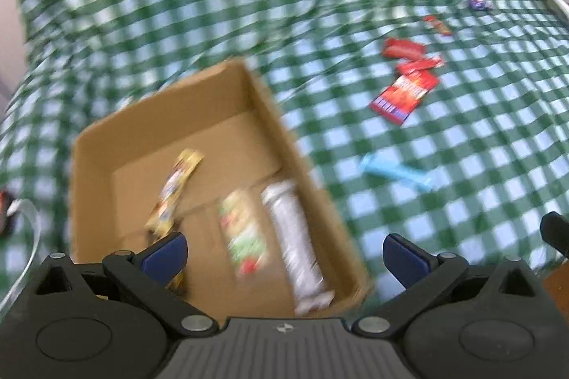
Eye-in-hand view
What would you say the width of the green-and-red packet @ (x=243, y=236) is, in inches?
1.8 in

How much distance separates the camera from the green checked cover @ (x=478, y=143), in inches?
16.0 in

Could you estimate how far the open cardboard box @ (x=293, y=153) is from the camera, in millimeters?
321 mm

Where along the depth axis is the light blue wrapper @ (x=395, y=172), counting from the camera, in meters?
0.409 m

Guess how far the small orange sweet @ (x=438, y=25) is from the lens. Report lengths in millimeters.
556 mm

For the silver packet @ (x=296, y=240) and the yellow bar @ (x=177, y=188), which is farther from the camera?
the yellow bar

